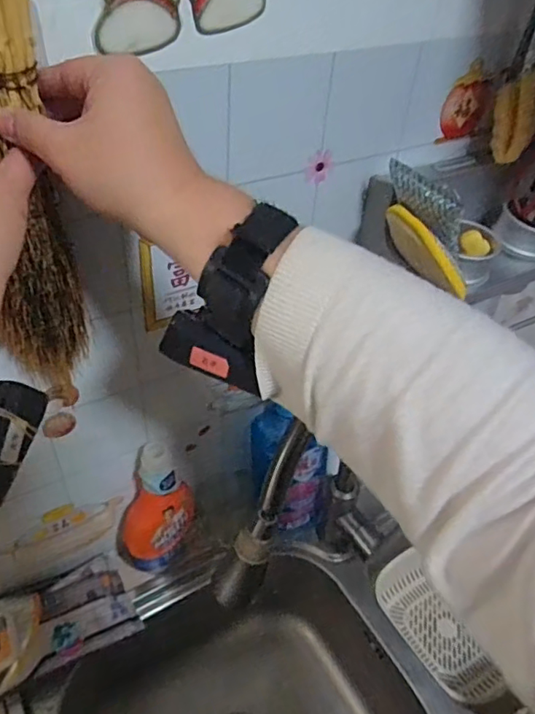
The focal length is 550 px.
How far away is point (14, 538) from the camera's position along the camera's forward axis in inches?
24.23

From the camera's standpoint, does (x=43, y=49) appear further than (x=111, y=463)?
No

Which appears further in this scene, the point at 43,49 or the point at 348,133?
the point at 348,133

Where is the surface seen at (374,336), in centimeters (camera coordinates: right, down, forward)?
(5.0, -1.0, 25.9)

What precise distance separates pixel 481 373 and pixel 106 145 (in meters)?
0.216

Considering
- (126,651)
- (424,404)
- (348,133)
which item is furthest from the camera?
(126,651)

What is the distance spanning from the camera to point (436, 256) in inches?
19.28

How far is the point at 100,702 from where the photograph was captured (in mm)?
751

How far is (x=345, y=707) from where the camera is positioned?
30.89 inches

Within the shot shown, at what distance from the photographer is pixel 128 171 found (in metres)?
0.281

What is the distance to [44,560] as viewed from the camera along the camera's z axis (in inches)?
25.68

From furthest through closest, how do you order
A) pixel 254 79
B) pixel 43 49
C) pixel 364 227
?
pixel 364 227
pixel 254 79
pixel 43 49

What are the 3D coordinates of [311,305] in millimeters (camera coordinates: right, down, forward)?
(21, -24, 263)

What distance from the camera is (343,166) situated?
53.3cm

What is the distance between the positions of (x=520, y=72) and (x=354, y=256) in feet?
1.318

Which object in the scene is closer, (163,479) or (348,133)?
(348,133)

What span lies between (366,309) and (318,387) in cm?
4.6

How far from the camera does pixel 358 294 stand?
0.262m

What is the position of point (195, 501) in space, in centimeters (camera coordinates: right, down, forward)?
(-9.5, 19.0, 72.3)

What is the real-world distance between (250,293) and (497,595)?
18.4 centimetres

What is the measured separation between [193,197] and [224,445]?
51.5cm

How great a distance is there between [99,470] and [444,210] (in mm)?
453

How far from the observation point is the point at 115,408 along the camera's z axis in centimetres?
57.1
